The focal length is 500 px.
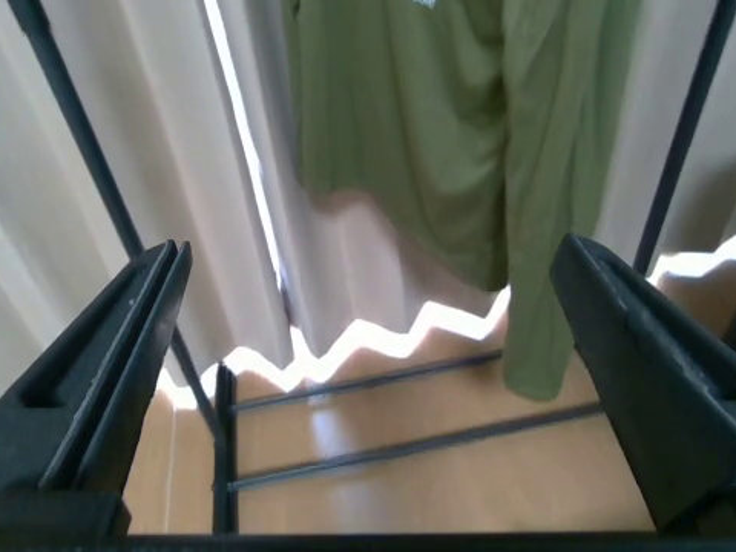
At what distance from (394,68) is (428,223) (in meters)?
0.19

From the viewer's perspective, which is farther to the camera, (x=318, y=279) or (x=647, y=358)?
(x=318, y=279)

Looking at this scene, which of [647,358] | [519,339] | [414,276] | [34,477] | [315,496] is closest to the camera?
[34,477]

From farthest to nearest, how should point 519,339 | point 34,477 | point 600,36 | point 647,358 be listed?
point 519,339
point 600,36
point 647,358
point 34,477

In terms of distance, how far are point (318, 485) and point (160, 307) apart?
82.1cm

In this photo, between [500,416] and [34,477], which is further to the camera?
[500,416]

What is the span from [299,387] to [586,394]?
553mm

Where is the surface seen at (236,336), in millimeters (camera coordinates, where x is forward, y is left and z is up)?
(1060, 284, -128)

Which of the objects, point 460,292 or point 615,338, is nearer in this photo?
point 615,338

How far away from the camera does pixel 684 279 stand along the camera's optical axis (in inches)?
45.43

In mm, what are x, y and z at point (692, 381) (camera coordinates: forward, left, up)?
(107, -66, -21)

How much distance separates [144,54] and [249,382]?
65.3cm

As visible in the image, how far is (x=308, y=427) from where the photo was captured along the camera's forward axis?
3.154 ft

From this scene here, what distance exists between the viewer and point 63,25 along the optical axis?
1.983 feet

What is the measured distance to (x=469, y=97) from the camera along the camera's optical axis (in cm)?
50.8

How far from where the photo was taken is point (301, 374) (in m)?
1.05

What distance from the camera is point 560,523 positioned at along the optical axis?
81.0 centimetres

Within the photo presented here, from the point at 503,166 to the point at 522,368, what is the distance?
0.24 metres

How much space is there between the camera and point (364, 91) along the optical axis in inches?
24.73

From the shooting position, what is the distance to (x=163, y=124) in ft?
2.46

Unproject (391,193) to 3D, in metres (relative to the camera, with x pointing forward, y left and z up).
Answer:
(0.699, -0.029, 0.114)

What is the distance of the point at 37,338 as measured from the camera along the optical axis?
950 millimetres

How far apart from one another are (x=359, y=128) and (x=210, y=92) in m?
0.21
